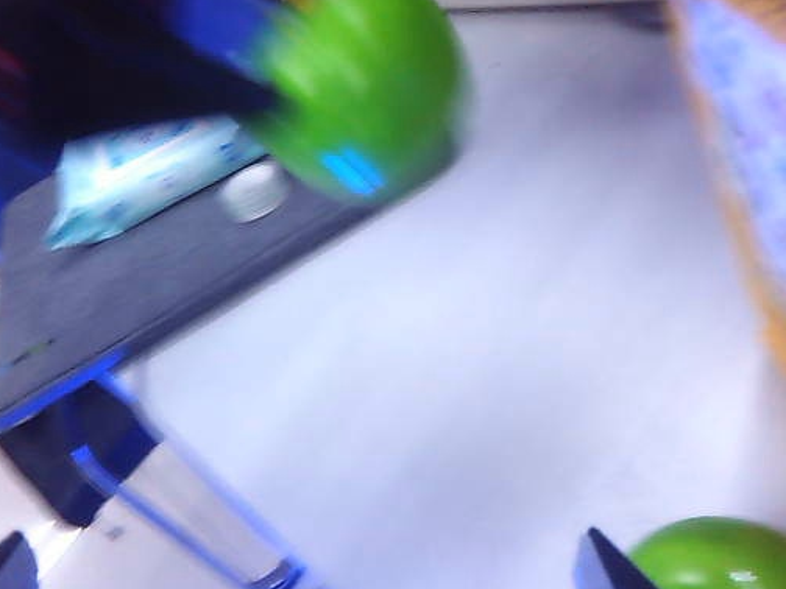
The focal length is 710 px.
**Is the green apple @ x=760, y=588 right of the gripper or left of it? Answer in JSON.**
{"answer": "right"}

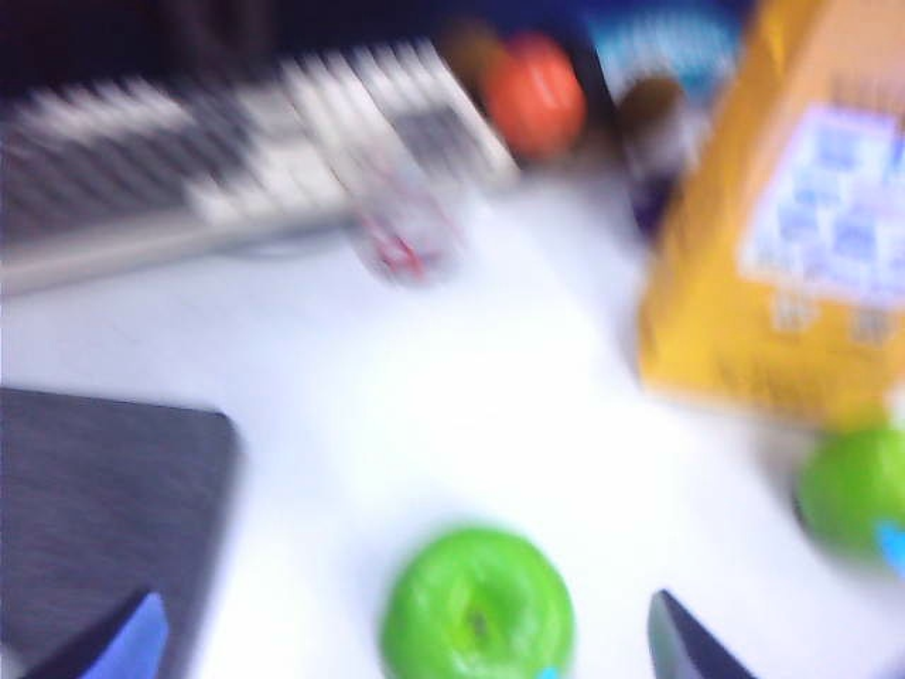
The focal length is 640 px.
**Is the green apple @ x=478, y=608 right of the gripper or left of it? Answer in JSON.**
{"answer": "right"}

